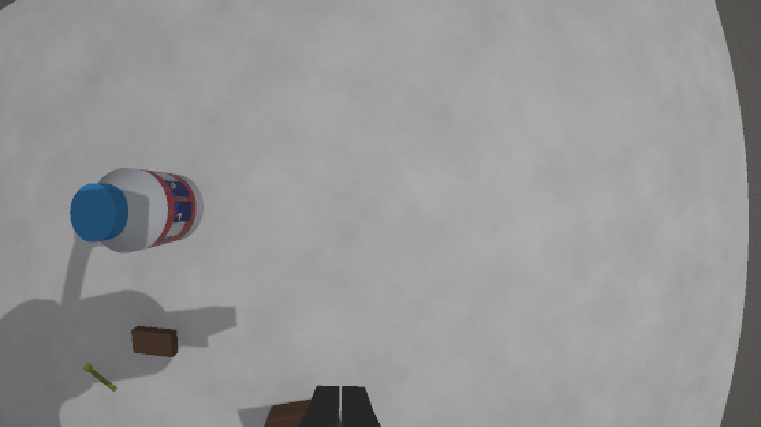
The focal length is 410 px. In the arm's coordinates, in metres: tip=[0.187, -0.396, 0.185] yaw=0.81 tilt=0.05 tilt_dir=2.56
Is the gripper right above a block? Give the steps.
Block: at (155, 341)
Where the gripper would land: (344, 302)
Gap right in the image ≈ -0.142 m
Gap up in the image ≈ -0.031 m
Image right, in the arm's axes = (cos(yaw), sin(yaw)) = (cos(0.81), sin(0.81)) = (0.689, 0.724)
Image up, in the arm's axes = (-sin(yaw), cos(yaw)) = (-0.724, 0.689)
Move = gap right · image right + gap up · image up = -0.142 · (0.689, 0.724) + (-0.031) · (-0.724, 0.689) = (-0.075, -0.124) m
New position = tip + move = (0.187, -0.396) + (-0.075, -0.124) = (0.112, -0.520) m
Distance to move = √((-0.075)² + (-0.124)²) = 0.145 m
Lined up (within 0.02 m)? 0.145 ≥ 0.02, so no
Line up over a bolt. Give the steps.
Bolt: at (99, 377)
Where the gripper would land: (344, 302)
Gap right in the image ≈ -0.207 m
Gap up in the image ≈ -0.071 m
Image right, in the arm's axes = (cos(yaw), sin(yaw)) = (cos(0.81), sin(0.81)) = (0.689, 0.724)
Image up, in the arm's axes = (-sin(yaw), cos(yaw)) = (-0.724, 0.689)
Move = gap right · image right + gap up · image up = -0.207 · (0.689, 0.724) + (-0.071) · (-0.724, 0.689) = (-0.091, -0.199) m
New position = tip + move = (0.187, -0.396) + (-0.091, -0.199) = (0.096, -0.595) m
Distance to move = √((-0.091)² + (-0.199)²) = 0.219 m
Lined up before moving (within 0.02 m)? 0.219 ≥ 0.02, so no
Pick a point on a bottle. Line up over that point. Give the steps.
Bottle: at (137, 209)
Where the gripper would land: (344, 302)
Gap right in the image ≈ -0.109 m
Gap up in the image ≈ 0.068 m
Image right, in the arm's axes = (cos(yaw), sin(yaw)) = (cos(0.81), sin(0.81)) = (0.689, 0.724)
Image up, in the arm's axes = (-sin(yaw), cos(yaw)) = (-0.724, 0.689)
Move = gap right · image right + gap up · image up = -0.109 · (0.689, 0.724) + 0.068 · (-0.724, 0.689) = (-0.124, -0.032) m
New position = tip + move = (0.187, -0.396) + (-0.124, -0.032) = (0.063, -0.428) m
Distance to move = √((-0.124)² + (-0.032)²) = 0.128 m
Lined up before moving (within 0.02 m)? 0.128 ≥ 0.02, so no
